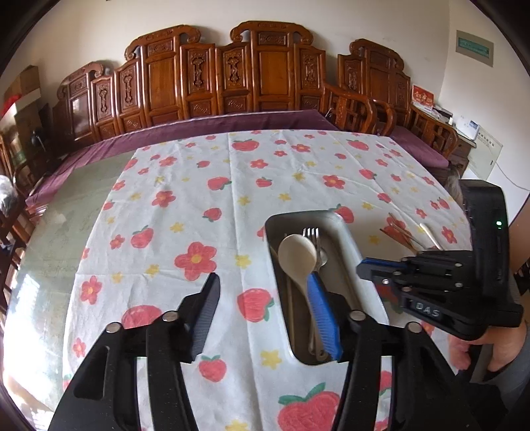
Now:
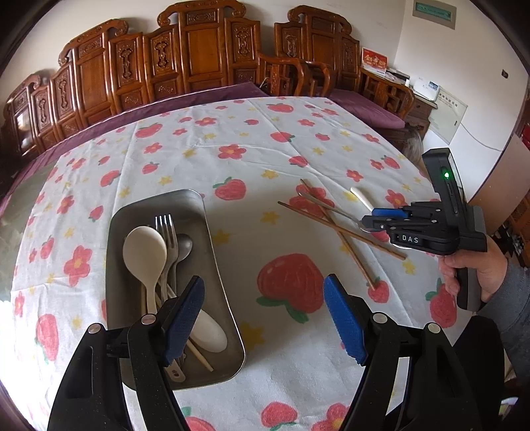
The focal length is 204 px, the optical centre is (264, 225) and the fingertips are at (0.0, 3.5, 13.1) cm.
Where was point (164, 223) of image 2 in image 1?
[312, 235]
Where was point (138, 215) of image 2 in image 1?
[284, 224]
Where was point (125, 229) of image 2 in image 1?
[274, 234]
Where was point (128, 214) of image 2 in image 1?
[276, 222]
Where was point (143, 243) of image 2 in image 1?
[297, 249]
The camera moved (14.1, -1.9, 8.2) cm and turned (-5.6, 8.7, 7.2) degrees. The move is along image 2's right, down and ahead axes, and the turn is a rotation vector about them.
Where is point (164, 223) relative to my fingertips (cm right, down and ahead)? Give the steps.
In image 1: (312, 235)
Lens distortion: too large to triangulate
Depth ~ 21.7 cm
Right of the camera ~ -11.6 cm
Down from the camera ~ -0.2 cm
Offset = (right, down, depth) - fingertips = (-11.6, -0.2, 21.7) - (0.0, 3.5, 13.1) = (-11.6, -3.7, 8.6) cm
Between the fingers? no
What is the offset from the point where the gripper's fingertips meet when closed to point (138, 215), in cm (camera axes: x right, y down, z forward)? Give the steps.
In image 1: (284, 224)
Lens distortion: too large to triangulate
Depth ~ 22.7 cm
Right of the camera ~ -16.3 cm
Down from the camera ~ -1.3 cm
Offset = (right, down, depth) - fingertips = (-16.3, -1.3, 22.7) - (0.0, 3.5, 13.1) = (-16.3, -4.8, 9.6) cm
Between the fingers? no
